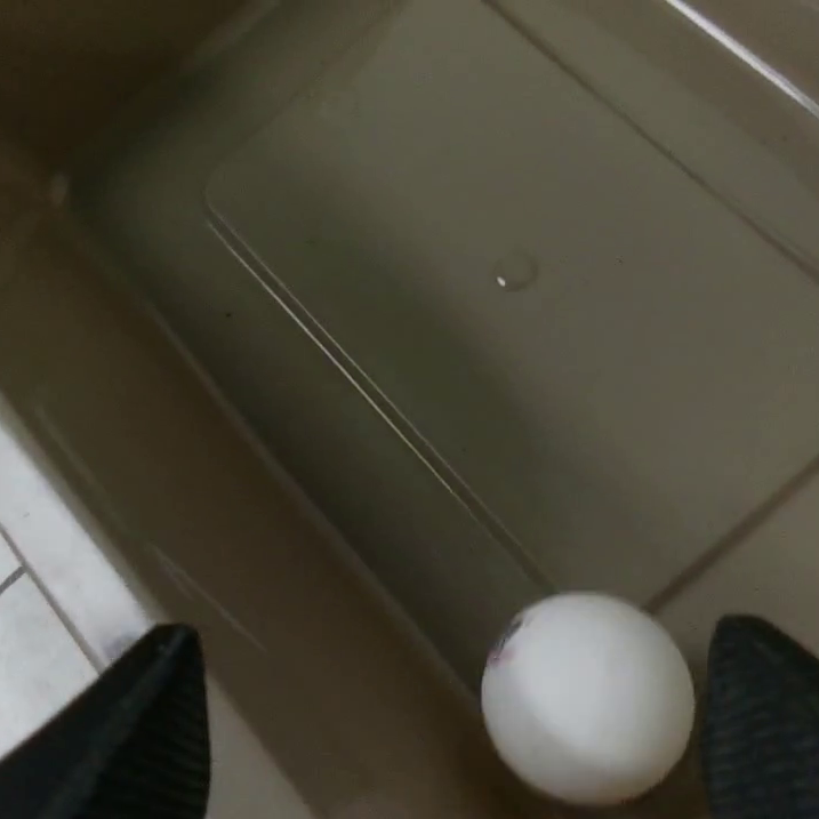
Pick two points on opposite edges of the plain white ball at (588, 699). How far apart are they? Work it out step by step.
True size: about 3.8 cm
Edge pixels: (501, 640), (677, 760)
Size in pixels = sqrt((677 - 501)^2 + (760 - 640)^2) = 213 px
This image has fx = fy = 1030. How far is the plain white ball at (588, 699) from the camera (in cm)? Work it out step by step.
Depth = focal length * true size / size in pixels = 1030 * 3.8 / 213 = 18.4 cm
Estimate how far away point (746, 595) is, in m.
0.233
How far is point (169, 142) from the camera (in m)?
0.305
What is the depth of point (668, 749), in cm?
18.7
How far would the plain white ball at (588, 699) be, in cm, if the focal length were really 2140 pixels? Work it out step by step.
Depth = focal length * true size / size in pixels = 2140 * 3.8 / 213 = 38.2 cm
